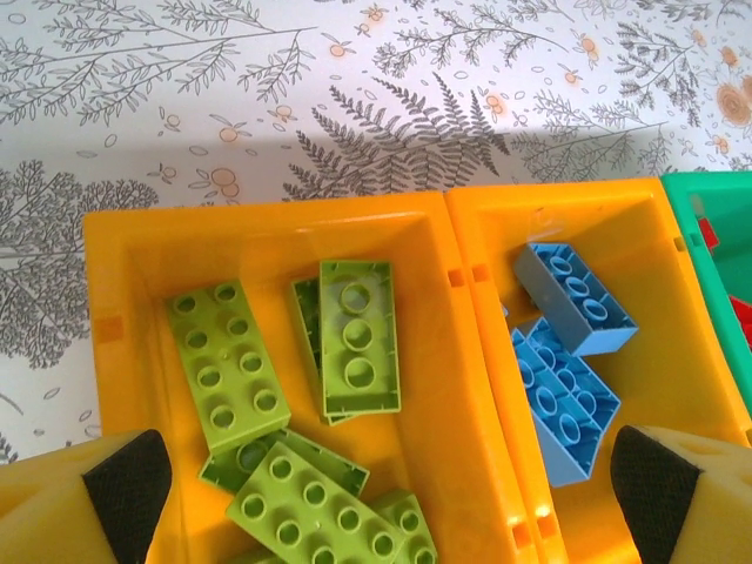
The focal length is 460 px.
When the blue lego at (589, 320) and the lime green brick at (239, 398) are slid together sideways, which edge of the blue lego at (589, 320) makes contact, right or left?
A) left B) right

A

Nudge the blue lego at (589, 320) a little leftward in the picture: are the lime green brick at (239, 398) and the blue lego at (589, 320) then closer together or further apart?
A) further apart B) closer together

B

